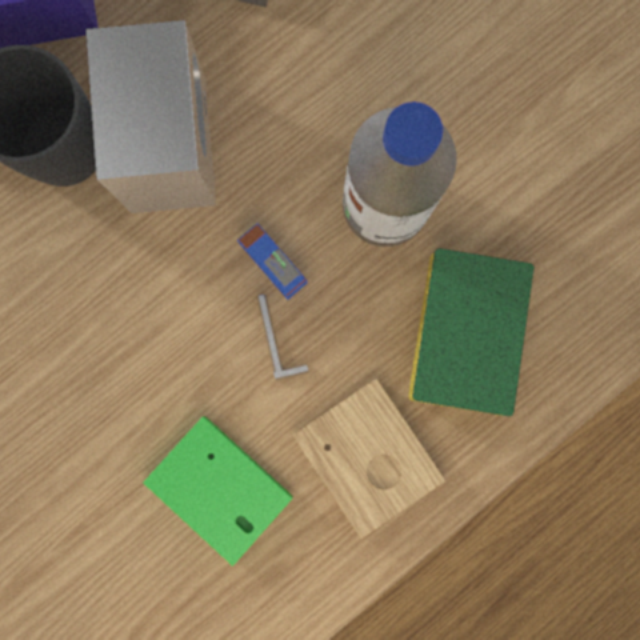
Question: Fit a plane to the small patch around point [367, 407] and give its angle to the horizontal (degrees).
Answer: 0

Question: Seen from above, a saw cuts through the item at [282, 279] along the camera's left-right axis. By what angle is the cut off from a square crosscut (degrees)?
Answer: 45

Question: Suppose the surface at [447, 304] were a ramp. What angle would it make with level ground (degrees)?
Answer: 0

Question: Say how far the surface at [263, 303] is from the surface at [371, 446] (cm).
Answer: 12.4

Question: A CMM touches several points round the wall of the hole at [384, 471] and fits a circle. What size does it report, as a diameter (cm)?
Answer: 2.4

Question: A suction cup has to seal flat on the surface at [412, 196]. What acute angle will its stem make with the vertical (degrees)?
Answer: 59

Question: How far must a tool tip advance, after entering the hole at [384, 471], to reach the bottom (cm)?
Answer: 0.6

